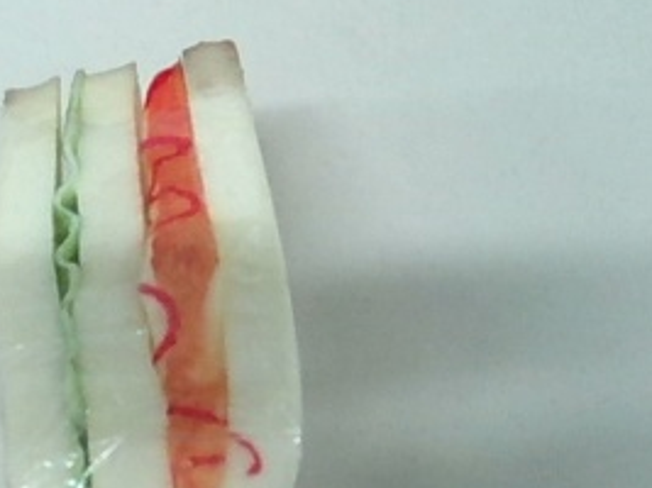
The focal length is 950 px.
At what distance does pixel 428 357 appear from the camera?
0.860ft

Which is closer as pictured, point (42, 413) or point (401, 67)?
point (42, 413)

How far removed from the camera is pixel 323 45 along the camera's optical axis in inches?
9.75

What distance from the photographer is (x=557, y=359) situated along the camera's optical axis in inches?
10.56

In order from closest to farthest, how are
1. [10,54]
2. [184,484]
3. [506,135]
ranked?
[184,484] → [10,54] → [506,135]

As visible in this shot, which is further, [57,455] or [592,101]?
[592,101]

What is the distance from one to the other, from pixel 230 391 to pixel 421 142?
0.14 m

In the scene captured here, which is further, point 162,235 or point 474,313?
point 474,313

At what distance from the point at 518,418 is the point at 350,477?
0.163 feet

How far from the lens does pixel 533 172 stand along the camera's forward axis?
0.854 ft

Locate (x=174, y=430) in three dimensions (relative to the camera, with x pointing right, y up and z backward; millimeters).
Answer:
(-20, -25, -125)

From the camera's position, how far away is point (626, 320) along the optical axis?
10.62 inches

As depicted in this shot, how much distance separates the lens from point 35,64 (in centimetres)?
23.7

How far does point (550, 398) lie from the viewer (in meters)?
0.27

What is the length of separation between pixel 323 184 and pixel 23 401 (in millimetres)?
137

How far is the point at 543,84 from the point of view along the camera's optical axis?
10.15 inches

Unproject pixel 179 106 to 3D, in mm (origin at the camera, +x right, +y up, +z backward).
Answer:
(-22, 21, -144)

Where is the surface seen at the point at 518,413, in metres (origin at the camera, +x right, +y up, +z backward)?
(0.053, -0.048, -0.268)

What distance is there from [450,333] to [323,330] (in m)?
0.04

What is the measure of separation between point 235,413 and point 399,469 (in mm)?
148

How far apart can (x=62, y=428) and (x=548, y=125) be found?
0.567 ft

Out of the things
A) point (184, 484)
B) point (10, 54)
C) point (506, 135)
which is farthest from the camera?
point (506, 135)

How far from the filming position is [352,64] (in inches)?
9.82
